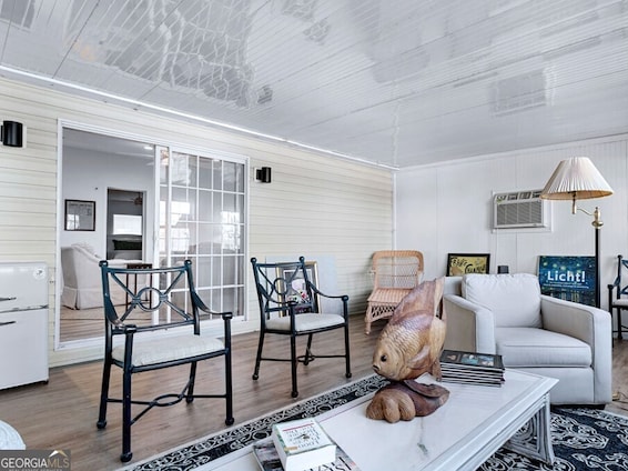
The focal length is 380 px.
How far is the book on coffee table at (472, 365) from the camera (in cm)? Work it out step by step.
Endpoints: (440, 364), (504, 371)
Real size ≈ 31.1 cm
Size in pixels = sqrt((504 - 440)^2 + (371 - 364)^2) = 64 px
Distance = focal length * real size / size in pixels = 380 * 31.1 / 64 = 184.7 cm
